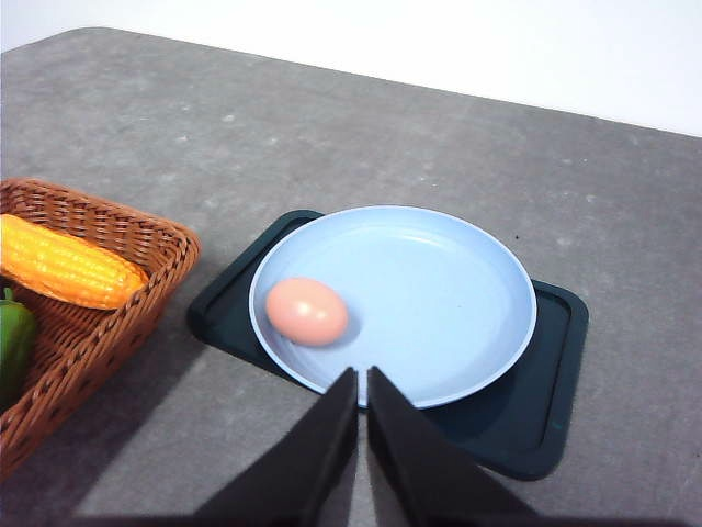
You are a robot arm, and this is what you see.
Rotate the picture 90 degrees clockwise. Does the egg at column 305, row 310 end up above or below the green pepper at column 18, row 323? below
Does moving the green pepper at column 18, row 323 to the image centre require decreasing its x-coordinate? no
